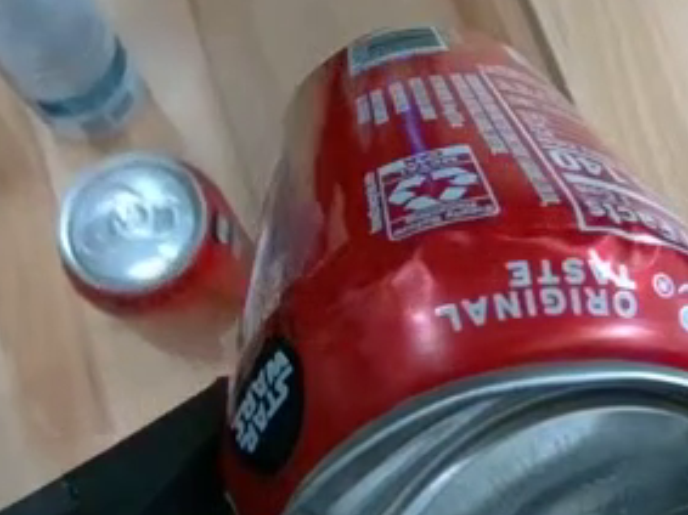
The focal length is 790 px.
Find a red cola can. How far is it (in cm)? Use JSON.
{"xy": [149, 236], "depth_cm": 28.5}
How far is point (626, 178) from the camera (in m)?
0.092
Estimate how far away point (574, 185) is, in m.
0.084
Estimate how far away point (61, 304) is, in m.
0.400
